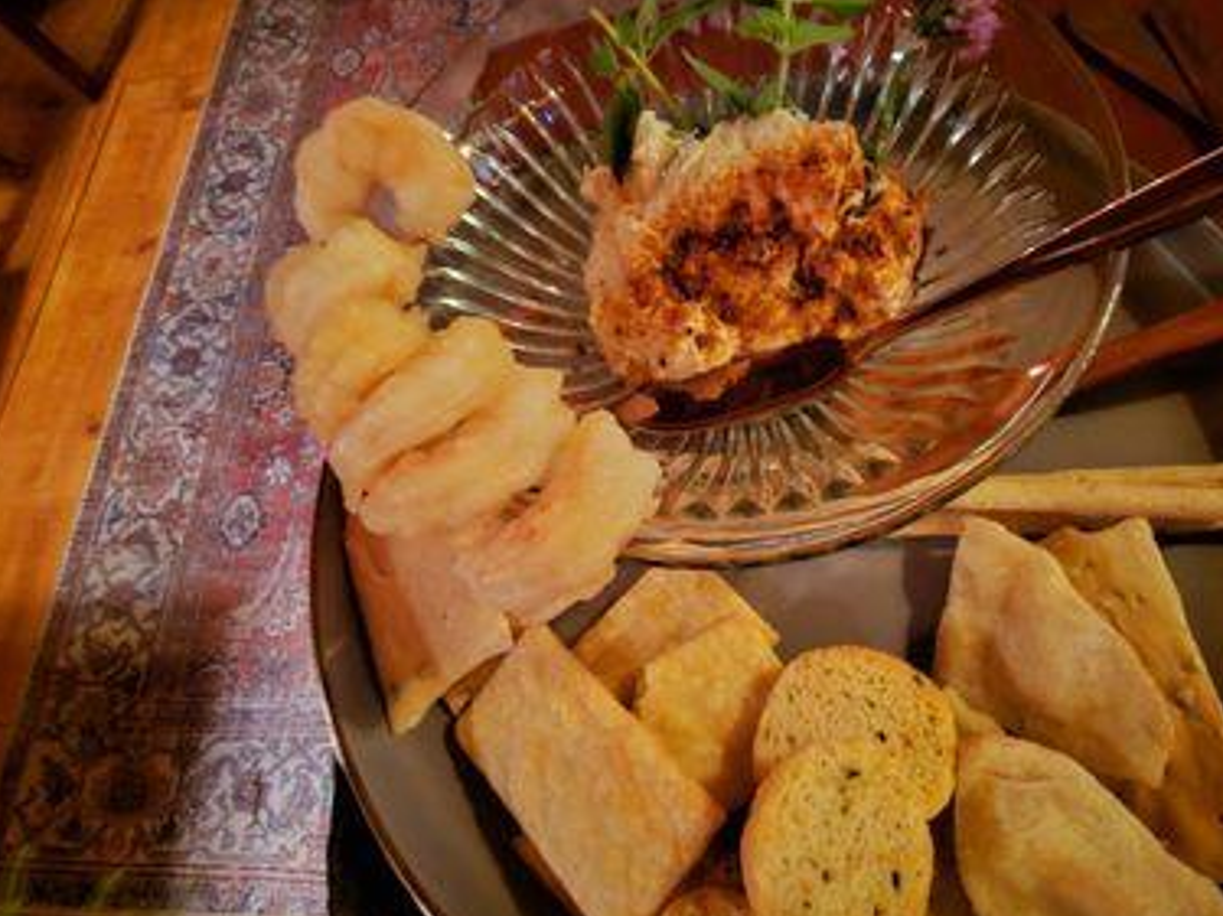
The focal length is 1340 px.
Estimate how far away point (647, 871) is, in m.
0.35
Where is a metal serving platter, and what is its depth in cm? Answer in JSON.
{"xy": [891, 598], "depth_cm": 40.2}
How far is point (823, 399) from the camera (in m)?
0.38
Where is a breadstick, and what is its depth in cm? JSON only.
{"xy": [1103, 506], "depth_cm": 38.5}
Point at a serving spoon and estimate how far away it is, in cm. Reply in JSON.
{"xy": [1025, 265], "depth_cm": 36.1}
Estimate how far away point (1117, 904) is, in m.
0.33
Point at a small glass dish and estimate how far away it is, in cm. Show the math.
Position in the image: (905, 389)
Endpoints: (461, 220), (1113, 298)
Apparent size = sqrt((1113 - 461)^2 + (298 - 220)^2) = 657 px
Actual size ≈ 19.3 cm
Depth = focal length * actual size / apparent size = 1340 * 19.3 / 657 = 39.4 cm
